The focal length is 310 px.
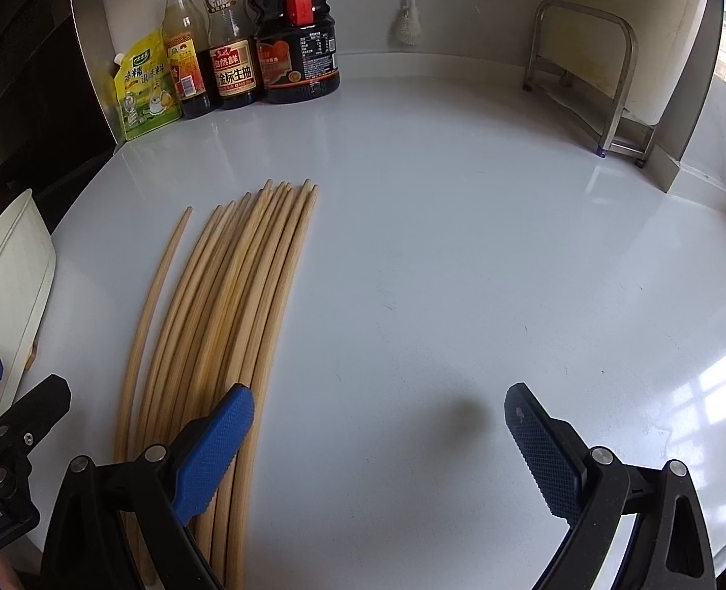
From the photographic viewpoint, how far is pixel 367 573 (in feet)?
0.266

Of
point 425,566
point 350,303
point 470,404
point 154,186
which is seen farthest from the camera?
point 154,186

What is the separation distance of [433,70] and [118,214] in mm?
446

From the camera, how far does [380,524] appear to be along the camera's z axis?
0.305ft

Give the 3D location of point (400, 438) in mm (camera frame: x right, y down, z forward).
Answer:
(14, 56, 113)

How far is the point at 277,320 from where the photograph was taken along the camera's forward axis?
144mm

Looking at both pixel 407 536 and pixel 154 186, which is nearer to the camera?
pixel 407 536

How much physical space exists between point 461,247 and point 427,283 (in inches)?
1.34

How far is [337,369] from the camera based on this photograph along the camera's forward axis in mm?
132

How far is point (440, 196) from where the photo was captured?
0.642 ft

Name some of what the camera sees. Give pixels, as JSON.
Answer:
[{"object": "yellow seasoning pouch", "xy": [144, 88]}, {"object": "white tub", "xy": [12, 276]}, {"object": "metal rack", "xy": [596, 88]}]

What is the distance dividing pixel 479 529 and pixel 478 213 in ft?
0.568

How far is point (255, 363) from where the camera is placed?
0.131 m

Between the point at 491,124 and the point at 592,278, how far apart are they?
20.3cm

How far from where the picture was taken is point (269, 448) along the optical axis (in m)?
0.113

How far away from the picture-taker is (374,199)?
7.78 inches

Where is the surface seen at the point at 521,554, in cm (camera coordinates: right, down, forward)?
(6.0, 10.0, 7.8)
